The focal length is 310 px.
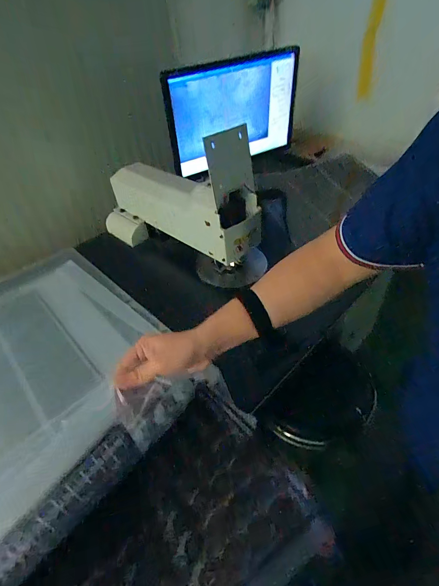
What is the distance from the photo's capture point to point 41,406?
0.52 meters

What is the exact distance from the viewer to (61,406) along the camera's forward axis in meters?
0.53

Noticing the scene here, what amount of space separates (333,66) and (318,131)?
0.672 feet

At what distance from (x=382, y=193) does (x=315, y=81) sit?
3.101 feet

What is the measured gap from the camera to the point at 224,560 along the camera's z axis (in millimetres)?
303

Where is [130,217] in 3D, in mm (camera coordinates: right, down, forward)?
(-269, -229, 940)

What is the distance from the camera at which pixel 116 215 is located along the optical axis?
0.92 m

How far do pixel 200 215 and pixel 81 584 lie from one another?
60.1 cm

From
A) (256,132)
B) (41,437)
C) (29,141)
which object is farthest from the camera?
(256,132)

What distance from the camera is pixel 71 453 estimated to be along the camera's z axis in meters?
0.46

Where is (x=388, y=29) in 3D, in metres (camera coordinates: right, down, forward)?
(0.593, -0.926, 1.093)

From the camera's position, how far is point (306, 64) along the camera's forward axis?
996 millimetres

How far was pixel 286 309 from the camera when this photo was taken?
0.41 m

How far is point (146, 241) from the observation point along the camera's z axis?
2.998 feet

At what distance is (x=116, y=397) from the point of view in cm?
35.5

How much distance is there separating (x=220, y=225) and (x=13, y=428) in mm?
508

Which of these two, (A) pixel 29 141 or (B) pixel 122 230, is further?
(B) pixel 122 230

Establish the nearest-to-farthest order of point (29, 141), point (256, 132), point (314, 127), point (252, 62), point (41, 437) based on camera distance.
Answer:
1. point (41, 437)
2. point (29, 141)
3. point (252, 62)
4. point (256, 132)
5. point (314, 127)

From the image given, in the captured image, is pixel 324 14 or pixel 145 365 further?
pixel 324 14

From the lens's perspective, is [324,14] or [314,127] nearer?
[324,14]

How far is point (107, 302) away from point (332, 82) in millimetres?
1084

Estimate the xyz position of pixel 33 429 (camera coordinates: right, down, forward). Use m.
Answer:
(-0.297, 0.217, 0.496)

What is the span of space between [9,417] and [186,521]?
0.35 m
